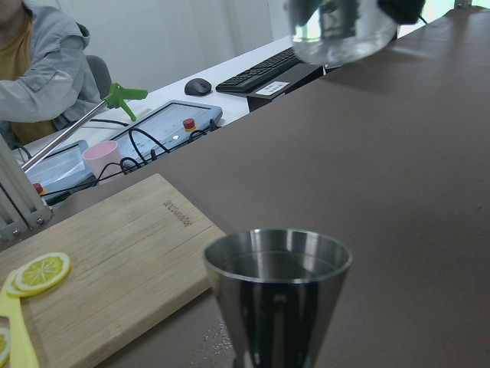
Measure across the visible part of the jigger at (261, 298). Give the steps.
Actual size ≈ 5.5 cm
Opposite edges: (216, 298), (338, 298)
Apparent size = 338 - 216 = 122 px
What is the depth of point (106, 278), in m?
0.384
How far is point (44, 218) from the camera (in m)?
0.518
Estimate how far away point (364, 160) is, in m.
0.501
